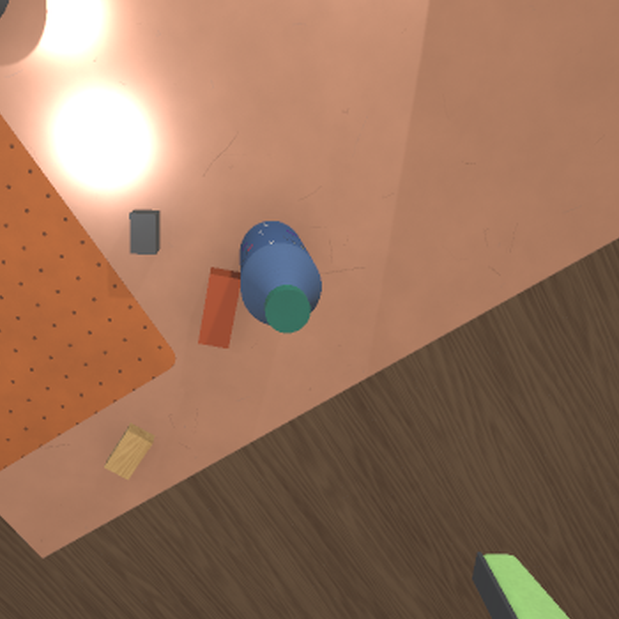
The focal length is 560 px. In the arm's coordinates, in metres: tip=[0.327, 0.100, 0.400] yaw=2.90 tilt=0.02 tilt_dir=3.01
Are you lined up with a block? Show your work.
Block: at (144, 232)
Going straight down, the gripper lands at: (229, 220)
Error right in the picture ≈ -0.078 m
Error up in the picture ≈ -0.007 m
Picture right, in the arm's axes = (cos(yaw), sin(yaw)) = (cos(2.90), sin(2.90)) = (-0.971, 0.239)
Picture up, in the arm's axes = (-sin(yaw), cos(yaw)) = (-0.239, -0.971)
Move = error right × picture right + error up × picture up = -0.078 × (-0.971, 0.239) + (-0.007) × (-0.239, -0.971) = (0.077, -0.012) m
Target = tip + move = (0.327, 0.100) + (0.077, -0.012) = (0.404, 0.088) m
Distance to move = √(0.077² + (-0.012)²) = 0.078 m
Lined up (within 0.02 m)? 0.078 ≥ 0.02, so no
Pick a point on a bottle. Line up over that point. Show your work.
Bottle: at (280, 275)
Going straight down, the gripper lands at: (229, 220)
Error right in the picture ≈ 0.038 m
Error up in the picture ≈ -0.014 m
Picture right, in the arm's axes = (cos(yaw), sin(yaw)) = (cos(2.90), sin(2.90)) = (-0.971, 0.239)
Picture up, in the arm's axes = (-sin(yaw), cos(yaw)) = (-0.239, -0.971)
Move = error right × picture right + error up × picture up = 0.038 × (-0.971, 0.239) + (-0.014) × (-0.239, -0.971) = (-0.034, 0.023) m
Target = tip + move = (0.327, 0.100) + (-0.034, 0.023) = (0.293, 0.123) m
Distance to move = √((-0.034)² + 0.023²) = 0.041 m
Lined up to begin with (within 0.02 m)? 0.041 ≥ 0.02, so no
